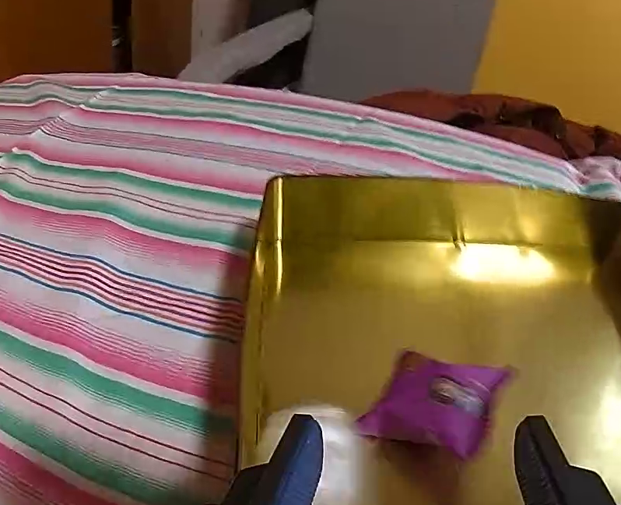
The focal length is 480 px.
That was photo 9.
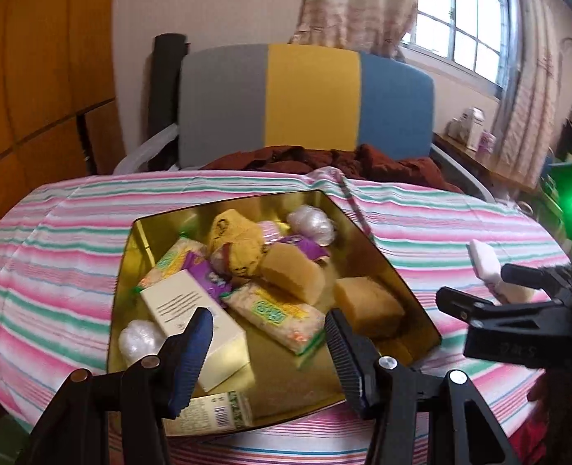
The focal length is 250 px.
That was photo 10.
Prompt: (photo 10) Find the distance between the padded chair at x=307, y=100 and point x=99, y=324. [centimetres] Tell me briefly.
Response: A string stretched from the padded chair at x=307, y=100 to point x=99, y=324 would measure 97.1 centimetres.

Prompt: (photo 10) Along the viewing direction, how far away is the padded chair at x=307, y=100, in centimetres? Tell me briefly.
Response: The range from the camera to the padded chair at x=307, y=100 is 90.2 centimetres.

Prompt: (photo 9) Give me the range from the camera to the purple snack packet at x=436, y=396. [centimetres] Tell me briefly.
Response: The estimated depth of the purple snack packet at x=436, y=396 from the camera is 19.1 centimetres.

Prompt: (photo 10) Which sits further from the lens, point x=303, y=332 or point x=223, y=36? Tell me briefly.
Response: Of the two, point x=223, y=36 and point x=303, y=332, the farther is point x=223, y=36.

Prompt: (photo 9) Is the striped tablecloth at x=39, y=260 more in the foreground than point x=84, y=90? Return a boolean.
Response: true

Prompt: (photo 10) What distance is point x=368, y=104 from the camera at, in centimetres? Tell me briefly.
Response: Point x=368, y=104 lies at roughly 90.3 centimetres from the camera.

